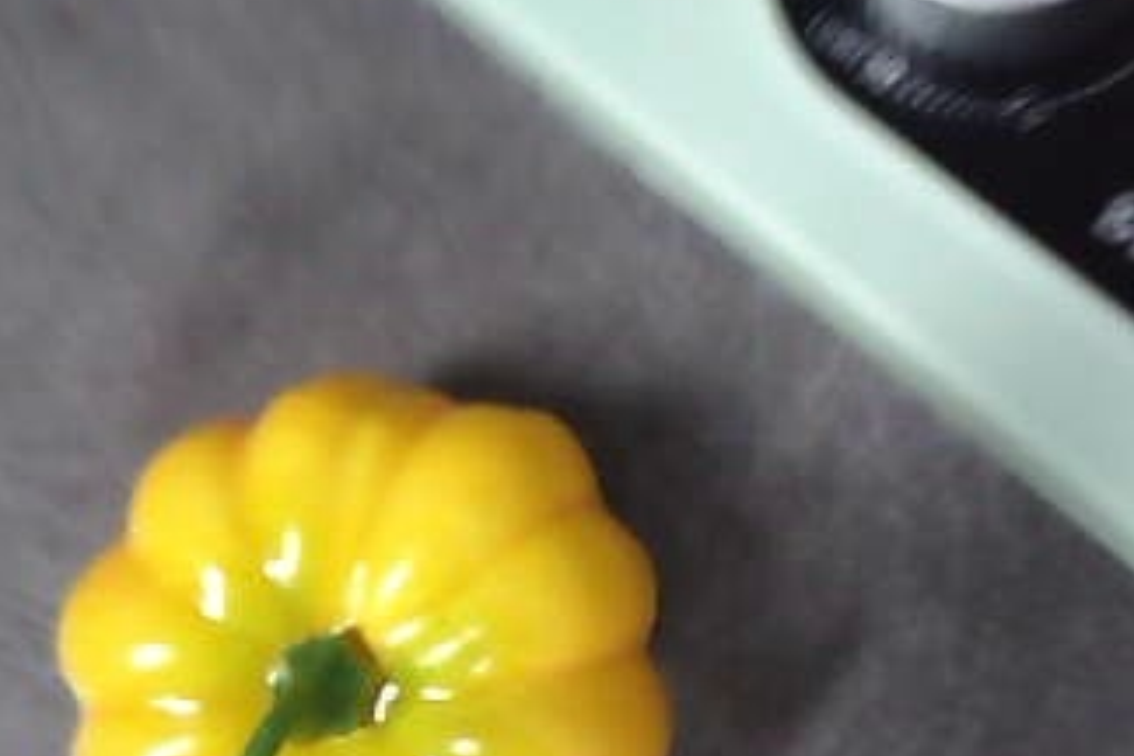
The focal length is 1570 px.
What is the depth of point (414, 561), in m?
0.19
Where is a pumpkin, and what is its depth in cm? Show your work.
Pixel: (365, 687)
Endpoints: (83, 727), (645, 649)
Apparent size = sqrt((645 - 83)**2 + (727 - 649)**2) = 567 px
Actual size ~ 7.5 cm
Depth = focal length * actual size / apparent size = 1570 * 7.5 / 567 = 20.8 cm
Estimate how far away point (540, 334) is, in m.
0.24
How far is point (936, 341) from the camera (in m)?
0.17
